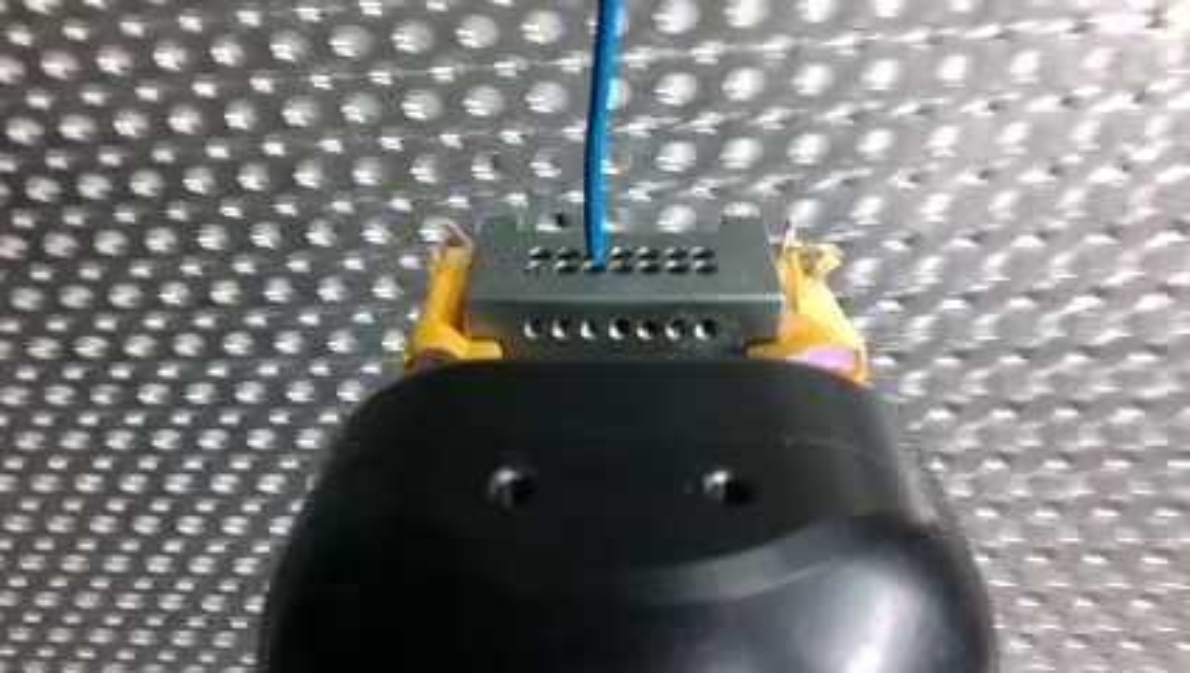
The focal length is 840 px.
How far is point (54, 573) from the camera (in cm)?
36.8
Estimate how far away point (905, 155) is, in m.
0.255
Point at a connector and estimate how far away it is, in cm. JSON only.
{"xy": [627, 276], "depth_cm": 12.9}
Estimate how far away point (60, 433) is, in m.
0.337
